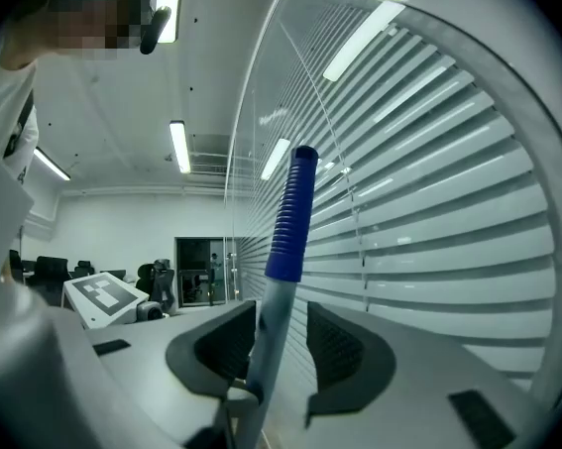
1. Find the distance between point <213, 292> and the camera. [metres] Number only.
3.54
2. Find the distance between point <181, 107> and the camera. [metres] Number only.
1.88
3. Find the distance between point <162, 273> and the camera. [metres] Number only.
2.05
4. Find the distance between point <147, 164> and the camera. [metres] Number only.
2.74
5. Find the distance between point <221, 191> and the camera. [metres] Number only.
3.53
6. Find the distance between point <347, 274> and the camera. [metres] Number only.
0.14
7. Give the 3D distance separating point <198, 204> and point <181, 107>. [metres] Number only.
2.28
